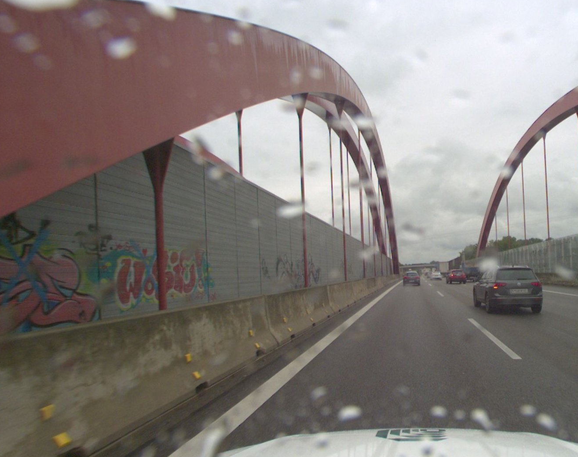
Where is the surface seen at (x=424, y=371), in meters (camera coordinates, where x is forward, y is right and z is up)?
(5.97, 2.00, -2.10)

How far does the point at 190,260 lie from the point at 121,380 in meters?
7.30

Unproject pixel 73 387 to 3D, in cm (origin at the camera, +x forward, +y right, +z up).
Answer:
(402, -169, -131)

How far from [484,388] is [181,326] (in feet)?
12.5

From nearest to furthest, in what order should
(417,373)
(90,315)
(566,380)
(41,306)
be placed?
(566,380) < (417,373) < (41,306) < (90,315)

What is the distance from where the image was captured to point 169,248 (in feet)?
35.8

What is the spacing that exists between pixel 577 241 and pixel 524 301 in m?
24.8

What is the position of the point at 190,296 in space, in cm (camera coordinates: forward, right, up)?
(1150, -228, -170)

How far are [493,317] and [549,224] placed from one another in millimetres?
36401

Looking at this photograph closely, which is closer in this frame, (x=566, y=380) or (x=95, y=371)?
(x=95, y=371)

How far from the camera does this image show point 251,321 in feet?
25.3

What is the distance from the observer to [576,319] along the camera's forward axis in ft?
34.4

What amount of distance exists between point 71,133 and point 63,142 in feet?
0.61

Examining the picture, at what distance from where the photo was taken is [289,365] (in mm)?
6959

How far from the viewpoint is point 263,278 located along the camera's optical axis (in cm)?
1649

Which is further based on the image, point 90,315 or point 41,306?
point 90,315

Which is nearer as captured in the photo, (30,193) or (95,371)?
(95,371)

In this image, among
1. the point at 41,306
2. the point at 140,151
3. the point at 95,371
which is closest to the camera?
the point at 95,371

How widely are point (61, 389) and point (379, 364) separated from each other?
4179 mm

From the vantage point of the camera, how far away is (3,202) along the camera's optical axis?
4913 mm

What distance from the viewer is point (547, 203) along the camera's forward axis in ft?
135

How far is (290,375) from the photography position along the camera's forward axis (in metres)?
6.24

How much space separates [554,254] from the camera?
35.3m
